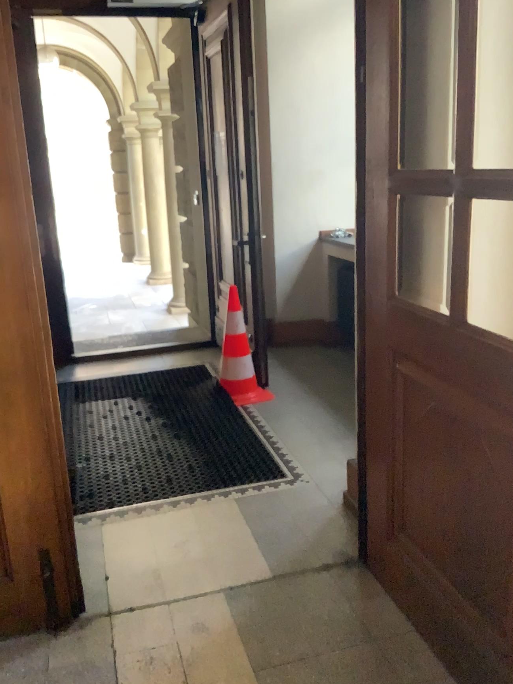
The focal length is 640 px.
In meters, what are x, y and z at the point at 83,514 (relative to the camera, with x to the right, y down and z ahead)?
(-0.75, 0.75, 2.77)

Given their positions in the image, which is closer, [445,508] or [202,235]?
[445,508]

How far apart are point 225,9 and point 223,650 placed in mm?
3729

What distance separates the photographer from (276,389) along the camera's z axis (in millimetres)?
4300

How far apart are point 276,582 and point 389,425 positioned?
0.74 metres

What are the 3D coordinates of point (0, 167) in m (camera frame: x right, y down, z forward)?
(-0.72, -0.49, 1.77)

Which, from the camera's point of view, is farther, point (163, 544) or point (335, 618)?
point (163, 544)

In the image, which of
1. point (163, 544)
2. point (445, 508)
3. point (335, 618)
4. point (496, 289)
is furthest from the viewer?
point (163, 544)

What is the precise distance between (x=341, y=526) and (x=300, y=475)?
0.50 meters

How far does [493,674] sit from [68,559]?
1.34 meters

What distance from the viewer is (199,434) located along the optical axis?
12.0 feet

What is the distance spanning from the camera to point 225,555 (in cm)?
251

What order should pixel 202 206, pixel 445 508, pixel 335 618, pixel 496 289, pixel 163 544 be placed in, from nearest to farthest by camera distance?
pixel 445 508 < pixel 496 289 < pixel 335 618 < pixel 163 544 < pixel 202 206

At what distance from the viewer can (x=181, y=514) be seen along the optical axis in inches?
111

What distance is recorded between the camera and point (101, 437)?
3.66m

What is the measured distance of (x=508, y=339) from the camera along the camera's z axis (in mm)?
1509

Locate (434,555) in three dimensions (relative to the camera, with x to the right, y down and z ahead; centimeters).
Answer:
(52, 63, 190)

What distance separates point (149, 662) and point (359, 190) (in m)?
1.64

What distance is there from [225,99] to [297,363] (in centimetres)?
197

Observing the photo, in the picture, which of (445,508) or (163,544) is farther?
(163,544)

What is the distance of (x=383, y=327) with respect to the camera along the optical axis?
208 cm

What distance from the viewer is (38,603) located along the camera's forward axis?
212cm

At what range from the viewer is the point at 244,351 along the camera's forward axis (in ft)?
13.9
